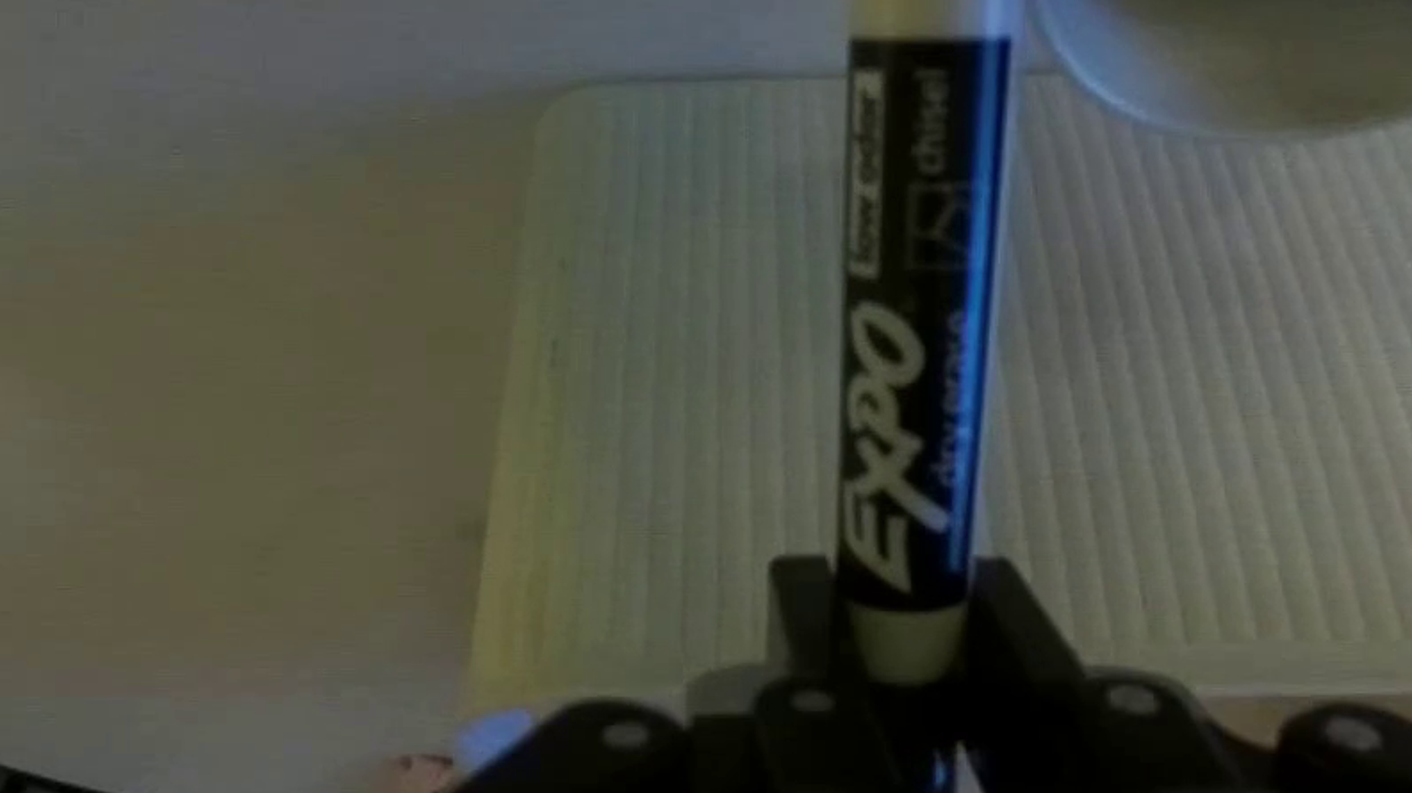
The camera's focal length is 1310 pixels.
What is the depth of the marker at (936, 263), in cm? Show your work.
Physical size ≈ 1.6 cm
Opposite edges: (842, 258), (995, 267)
Apparent size = √((995 - 842)² + (267 - 258)²) = 153 px
Depth = focal length × physical size / apparent size = 1310 × 1.6 / 153 = 13.7 cm
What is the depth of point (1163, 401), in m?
0.258
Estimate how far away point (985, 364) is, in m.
0.144
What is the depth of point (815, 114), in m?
0.300
